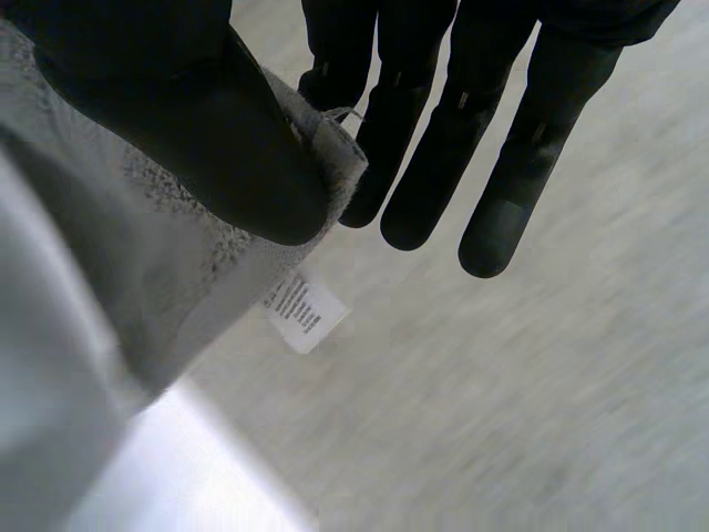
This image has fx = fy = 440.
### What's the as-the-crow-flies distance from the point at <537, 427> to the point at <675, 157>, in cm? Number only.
37.3

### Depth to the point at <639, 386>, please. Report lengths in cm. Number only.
55.2

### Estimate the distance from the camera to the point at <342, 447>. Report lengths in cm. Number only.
55.9

